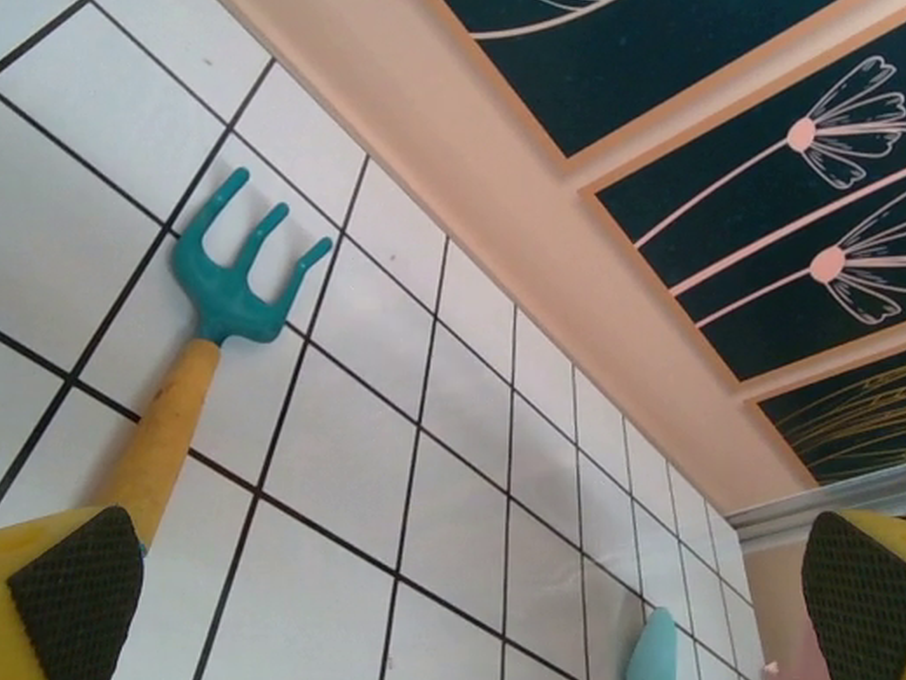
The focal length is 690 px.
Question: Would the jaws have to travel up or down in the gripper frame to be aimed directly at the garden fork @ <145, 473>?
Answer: down

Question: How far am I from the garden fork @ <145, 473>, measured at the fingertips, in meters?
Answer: 0.213 meters

